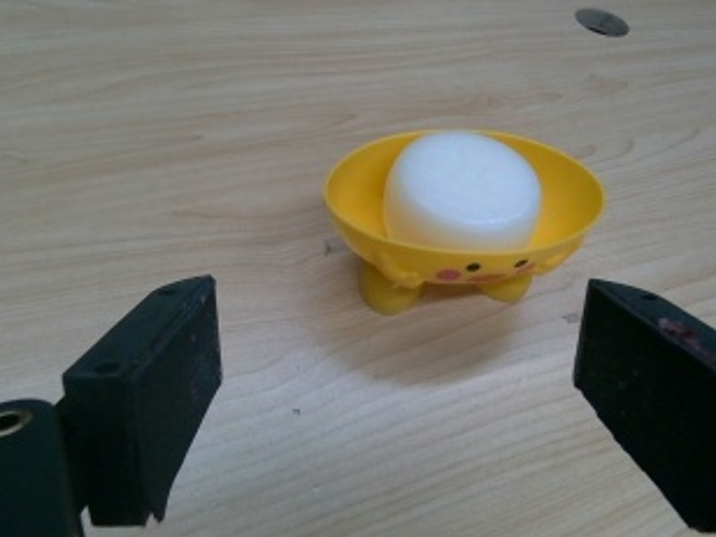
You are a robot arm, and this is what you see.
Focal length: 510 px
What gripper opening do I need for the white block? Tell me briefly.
It measures about 65 mm.
